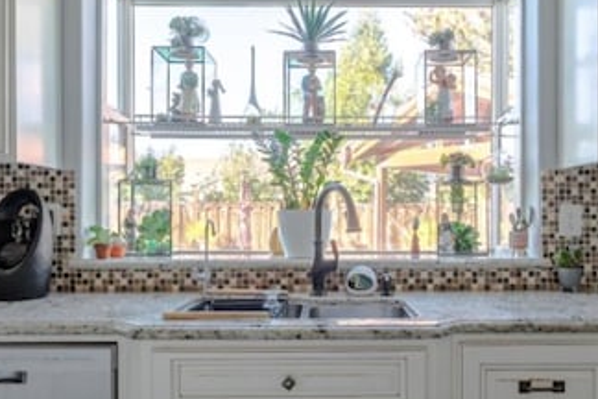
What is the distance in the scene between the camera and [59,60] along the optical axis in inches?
98.7

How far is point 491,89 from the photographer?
276 cm

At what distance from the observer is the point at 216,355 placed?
5.90ft

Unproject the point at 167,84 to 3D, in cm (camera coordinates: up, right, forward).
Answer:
(48, -55, 274)

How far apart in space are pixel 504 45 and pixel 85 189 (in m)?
1.81

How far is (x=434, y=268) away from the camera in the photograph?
2487 mm

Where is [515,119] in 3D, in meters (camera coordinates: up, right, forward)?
(0.32, 0.87, 2.64)

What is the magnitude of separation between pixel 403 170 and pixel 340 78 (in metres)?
0.46

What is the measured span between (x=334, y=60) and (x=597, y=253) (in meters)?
1.28

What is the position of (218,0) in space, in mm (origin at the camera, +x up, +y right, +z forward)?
(827, -335, 2768)

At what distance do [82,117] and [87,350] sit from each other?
1.06m

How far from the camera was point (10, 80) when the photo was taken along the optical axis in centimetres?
213

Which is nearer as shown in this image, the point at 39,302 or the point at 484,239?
the point at 39,302

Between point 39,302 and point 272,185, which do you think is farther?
point 272,185

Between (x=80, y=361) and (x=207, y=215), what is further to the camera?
(x=207, y=215)

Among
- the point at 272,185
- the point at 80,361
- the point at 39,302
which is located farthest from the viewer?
the point at 272,185

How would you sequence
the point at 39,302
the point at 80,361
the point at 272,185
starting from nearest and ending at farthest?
1. the point at 80,361
2. the point at 39,302
3. the point at 272,185

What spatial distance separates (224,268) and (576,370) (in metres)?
1.27

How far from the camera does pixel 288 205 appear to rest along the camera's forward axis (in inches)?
101

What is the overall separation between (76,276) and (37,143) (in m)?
0.52

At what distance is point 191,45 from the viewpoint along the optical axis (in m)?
2.69

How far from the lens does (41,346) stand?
182 centimetres

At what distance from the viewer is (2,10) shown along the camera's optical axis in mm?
2123
